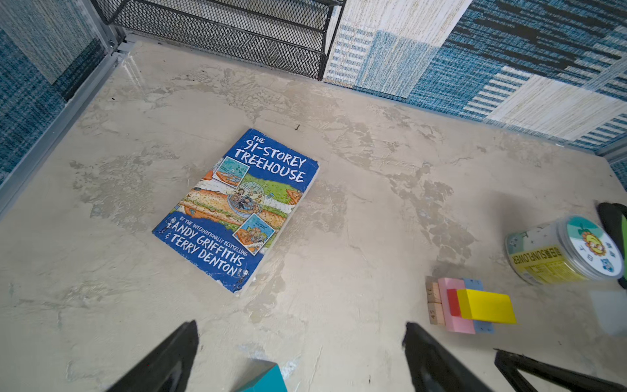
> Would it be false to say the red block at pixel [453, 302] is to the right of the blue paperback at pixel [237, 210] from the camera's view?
no
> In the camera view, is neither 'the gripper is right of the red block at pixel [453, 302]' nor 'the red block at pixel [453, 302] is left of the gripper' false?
no
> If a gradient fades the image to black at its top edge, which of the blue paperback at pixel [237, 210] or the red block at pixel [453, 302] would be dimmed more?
the blue paperback
